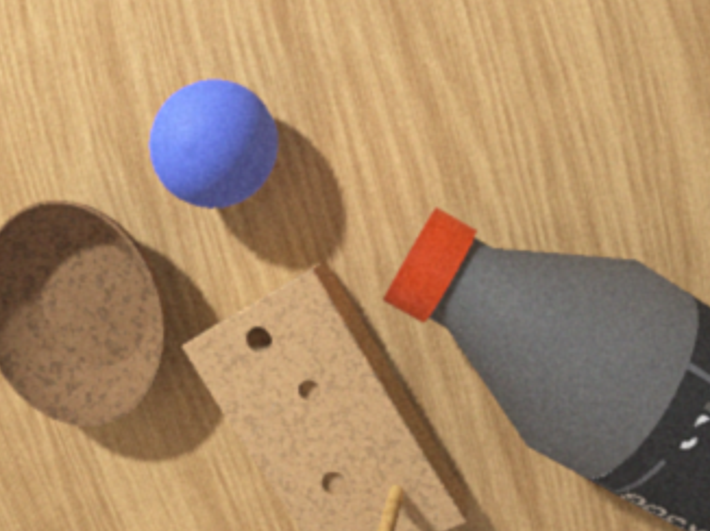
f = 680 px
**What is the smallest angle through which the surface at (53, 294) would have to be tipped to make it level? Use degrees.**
1

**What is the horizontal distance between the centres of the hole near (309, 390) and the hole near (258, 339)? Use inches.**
0.9

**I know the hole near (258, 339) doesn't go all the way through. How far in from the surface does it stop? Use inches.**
0.5

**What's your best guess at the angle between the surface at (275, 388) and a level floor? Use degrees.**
0

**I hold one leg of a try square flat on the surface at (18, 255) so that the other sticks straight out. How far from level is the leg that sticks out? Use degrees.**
40

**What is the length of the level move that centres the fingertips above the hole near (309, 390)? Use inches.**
1.6

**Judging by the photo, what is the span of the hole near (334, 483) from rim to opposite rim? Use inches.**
0.4

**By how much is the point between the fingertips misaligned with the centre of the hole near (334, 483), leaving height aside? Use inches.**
1.8

